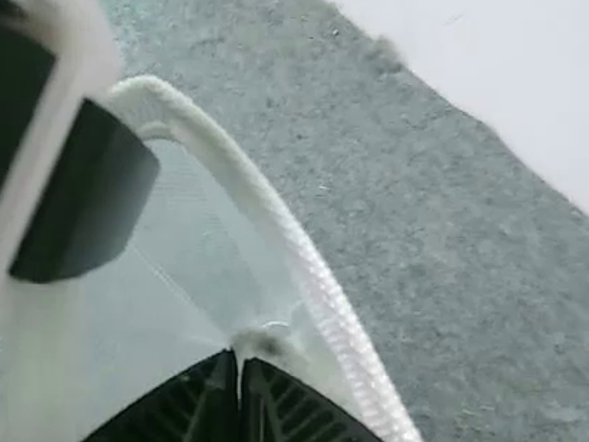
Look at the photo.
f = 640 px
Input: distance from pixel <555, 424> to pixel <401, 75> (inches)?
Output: Straight line: 10.0 in.
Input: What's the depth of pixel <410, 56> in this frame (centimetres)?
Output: Maybe 48.2 cm.
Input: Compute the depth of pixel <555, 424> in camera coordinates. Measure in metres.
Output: I'd estimate 0.312 m.
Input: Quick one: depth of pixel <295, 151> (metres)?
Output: Close to 0.393 m.
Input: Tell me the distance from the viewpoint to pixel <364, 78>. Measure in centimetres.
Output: I'd say 45.1 cm.
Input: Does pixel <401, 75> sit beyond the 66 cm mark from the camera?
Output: no
